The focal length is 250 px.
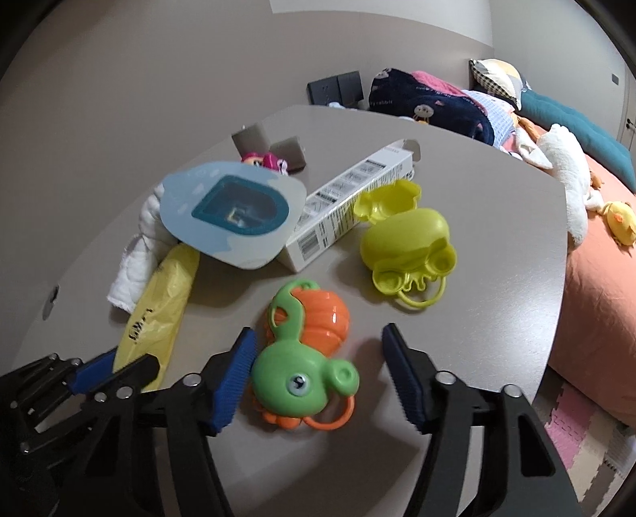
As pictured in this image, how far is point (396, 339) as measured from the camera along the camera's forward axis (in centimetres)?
9.7

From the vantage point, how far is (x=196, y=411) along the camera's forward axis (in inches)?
2.31

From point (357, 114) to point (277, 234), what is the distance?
0.302 meters

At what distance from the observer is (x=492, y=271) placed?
13.4cm

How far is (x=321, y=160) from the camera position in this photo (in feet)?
0.829

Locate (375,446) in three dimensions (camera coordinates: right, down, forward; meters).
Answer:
(0.027, 0.087, 0.088)

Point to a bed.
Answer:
(599, 279)

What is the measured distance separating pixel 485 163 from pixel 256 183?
0.238m

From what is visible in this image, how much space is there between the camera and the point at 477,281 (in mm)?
132

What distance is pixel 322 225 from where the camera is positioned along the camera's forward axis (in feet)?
0.504

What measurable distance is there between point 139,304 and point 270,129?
13.05 inches

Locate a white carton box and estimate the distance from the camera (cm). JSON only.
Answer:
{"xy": [350, 198], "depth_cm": 16.0}

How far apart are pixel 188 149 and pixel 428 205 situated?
1.220ft

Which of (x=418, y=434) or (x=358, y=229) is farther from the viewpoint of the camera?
(x=358, y=229)

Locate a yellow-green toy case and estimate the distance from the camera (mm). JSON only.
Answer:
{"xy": [410, 242], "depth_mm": 126}

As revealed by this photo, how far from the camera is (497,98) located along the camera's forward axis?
95.0 centimetres

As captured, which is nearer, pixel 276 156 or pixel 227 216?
pixel 227 216

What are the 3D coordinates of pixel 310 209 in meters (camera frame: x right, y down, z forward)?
(-0.005, -0.031, 0.157)

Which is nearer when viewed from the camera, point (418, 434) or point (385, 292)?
point (418, 434)

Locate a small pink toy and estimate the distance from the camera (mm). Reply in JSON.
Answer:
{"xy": [265, 160], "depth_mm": 199}

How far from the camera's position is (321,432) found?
9.7cm
